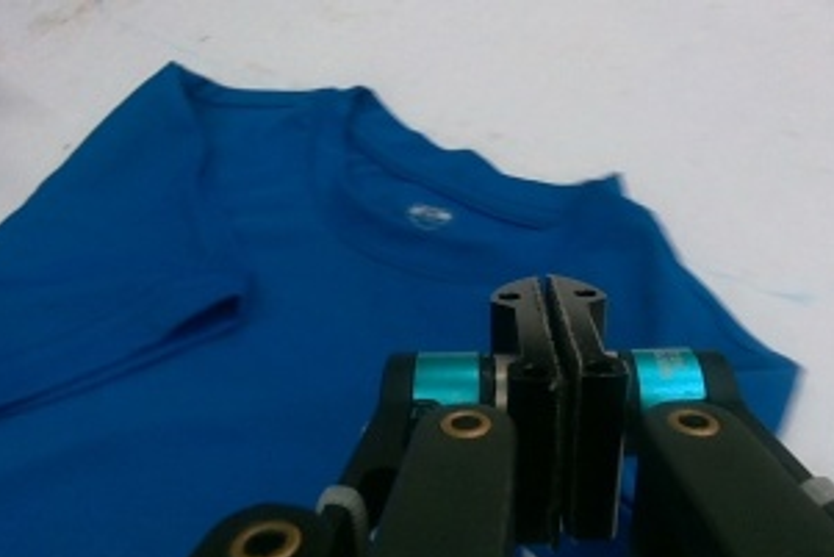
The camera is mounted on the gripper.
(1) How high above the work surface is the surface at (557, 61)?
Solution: about 0.0 cm
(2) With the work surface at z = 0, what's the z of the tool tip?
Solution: about 7.9 cm
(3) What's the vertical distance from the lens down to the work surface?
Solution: about 18.0 cm
